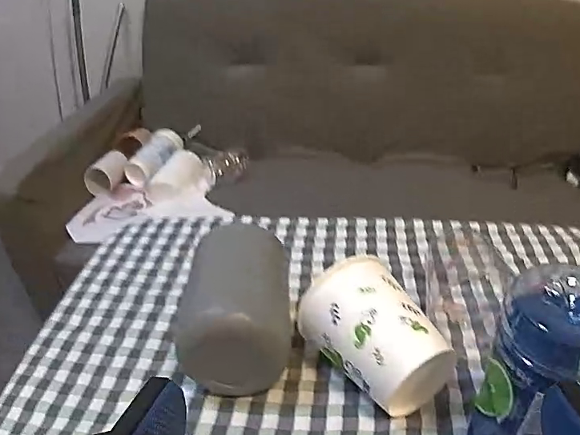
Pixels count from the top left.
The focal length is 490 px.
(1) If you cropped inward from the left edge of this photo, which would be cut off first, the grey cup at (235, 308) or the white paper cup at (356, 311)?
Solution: The grey cup.
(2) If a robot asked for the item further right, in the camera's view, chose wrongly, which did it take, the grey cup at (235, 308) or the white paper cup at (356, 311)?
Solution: The grey cup.
